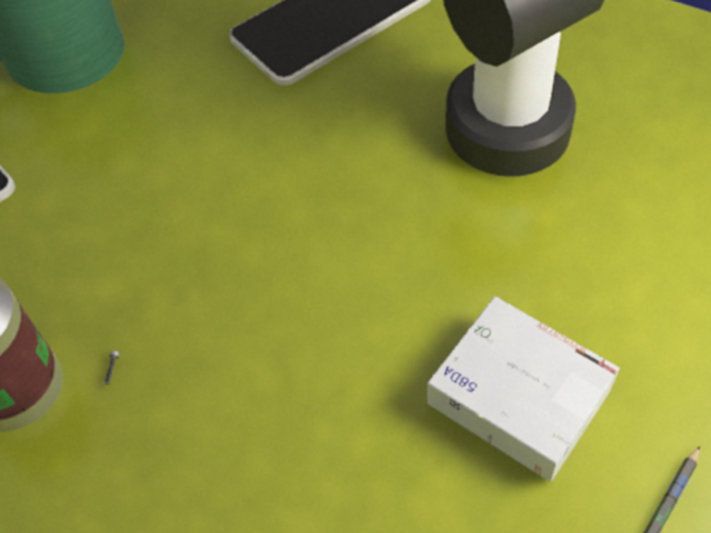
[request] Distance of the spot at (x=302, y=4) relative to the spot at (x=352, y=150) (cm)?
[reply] 15.4 cm
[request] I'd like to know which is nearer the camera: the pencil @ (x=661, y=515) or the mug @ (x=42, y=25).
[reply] The pencil
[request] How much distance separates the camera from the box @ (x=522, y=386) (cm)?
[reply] 53.0 cm
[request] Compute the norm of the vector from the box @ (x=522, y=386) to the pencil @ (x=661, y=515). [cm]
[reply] 10.4 cm
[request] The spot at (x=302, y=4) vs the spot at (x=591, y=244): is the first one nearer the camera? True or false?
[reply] False
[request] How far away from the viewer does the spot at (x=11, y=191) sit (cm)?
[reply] 66.8 cm
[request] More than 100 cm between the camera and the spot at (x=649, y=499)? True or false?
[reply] False
